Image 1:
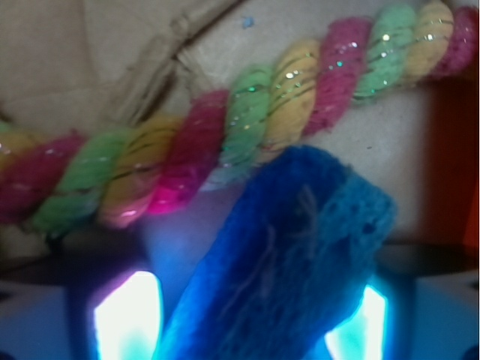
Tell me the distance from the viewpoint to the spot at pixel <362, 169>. The spot at pixel <362, 169> appears at a camera distance of 6.4cm.
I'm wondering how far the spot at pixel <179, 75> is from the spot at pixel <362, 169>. Measured point to point, the spot at pixel <362, 169> and the spot at pixel <179, 75> are 5.1cm apart.
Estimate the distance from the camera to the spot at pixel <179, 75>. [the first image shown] The estimated depth of the spot at pixel <179, 75> from the camera is 5.6cm.
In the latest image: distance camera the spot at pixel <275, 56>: The camera is separated from the spot at pixel <275, 56> by 5.6cm.
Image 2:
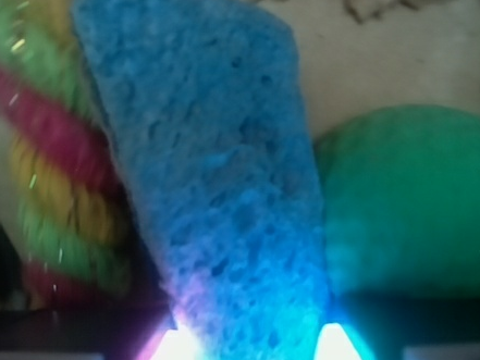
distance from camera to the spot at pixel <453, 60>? Relative to the camera, the spot at pixel <453, 60> sits at a depth of 6.8cm.
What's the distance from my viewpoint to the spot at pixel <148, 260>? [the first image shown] The depth of the spot at pixel <148, 260> is 6.6cm.
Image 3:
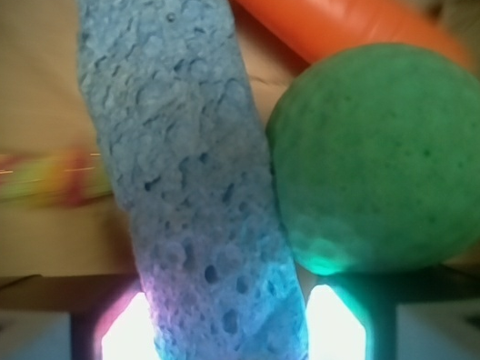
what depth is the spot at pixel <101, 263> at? The spot at pixel <101, 263> appears at a camera distance of 11.7cm.
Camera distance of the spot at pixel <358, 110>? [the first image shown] The z-distance from the camera to the spot at pixel <358, 110> is 6.1cm.
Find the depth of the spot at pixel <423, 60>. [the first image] From the lens, the spot at pixel <423, 60> is about 4.8cm away.
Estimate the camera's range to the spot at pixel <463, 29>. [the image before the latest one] The range from the camera to the spot at pixel <463, 29> is 6.7cm.
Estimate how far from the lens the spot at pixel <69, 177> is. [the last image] The camera sees the spot at pixel <69, 177> at a depth of 10.8cm.
